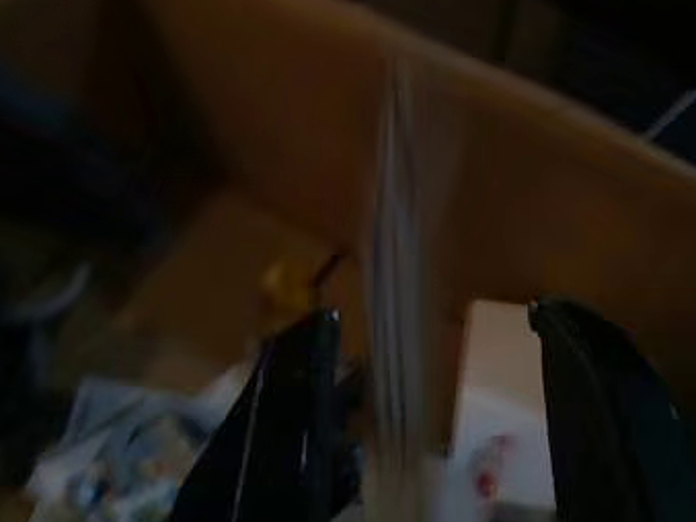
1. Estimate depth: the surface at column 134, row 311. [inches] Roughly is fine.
About 17 in from the camera.
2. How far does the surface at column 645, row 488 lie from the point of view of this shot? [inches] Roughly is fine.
That's 3 in.
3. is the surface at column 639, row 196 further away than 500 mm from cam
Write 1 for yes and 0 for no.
0
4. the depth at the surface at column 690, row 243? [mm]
Estimated at 300 mm.
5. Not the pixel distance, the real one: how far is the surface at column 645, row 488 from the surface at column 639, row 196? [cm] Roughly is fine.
Close to 24 cm.
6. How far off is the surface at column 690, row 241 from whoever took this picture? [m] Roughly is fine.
Depth: 0.30 m.
